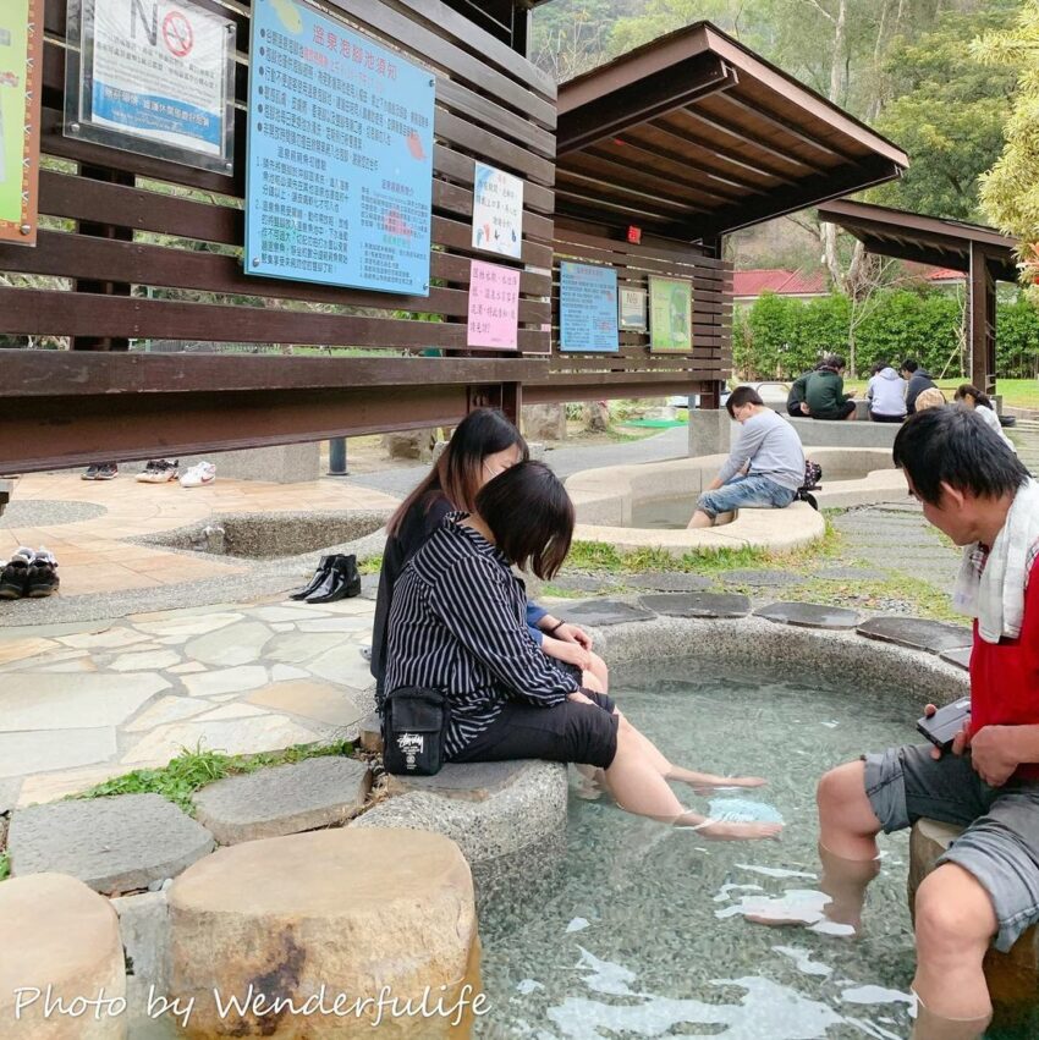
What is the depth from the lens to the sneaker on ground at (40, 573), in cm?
592.6
